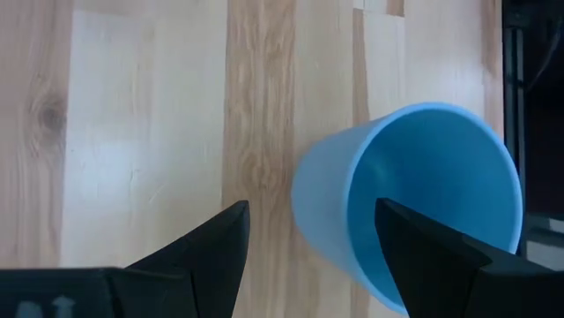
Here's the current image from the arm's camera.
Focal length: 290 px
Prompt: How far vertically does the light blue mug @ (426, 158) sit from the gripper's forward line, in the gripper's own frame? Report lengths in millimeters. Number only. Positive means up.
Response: +3

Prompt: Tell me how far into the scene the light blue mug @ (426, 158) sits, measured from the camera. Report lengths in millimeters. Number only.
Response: 160

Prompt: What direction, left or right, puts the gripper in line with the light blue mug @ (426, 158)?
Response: right

